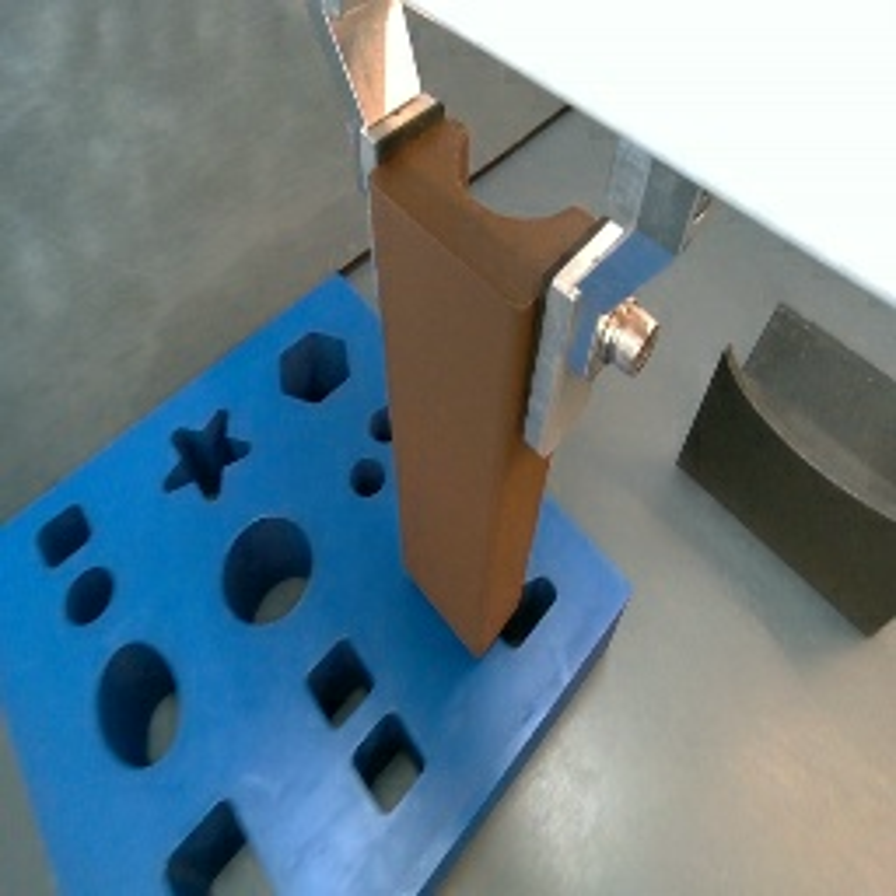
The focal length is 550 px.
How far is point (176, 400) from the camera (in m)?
0.309
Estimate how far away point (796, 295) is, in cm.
41.3
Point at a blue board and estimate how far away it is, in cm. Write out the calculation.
Location: (348, 736)
Opposite edges: (87, 465), (453, 851)
Apparent span = √((453 - 87)² + (851 - 465)²) = 532 px
Physical span ≈ 23.5 cm
Distance from the camera = focal length · physical span / apparent span = 550 · 23.5 / 532 = 24.3 cm
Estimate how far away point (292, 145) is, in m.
0.402
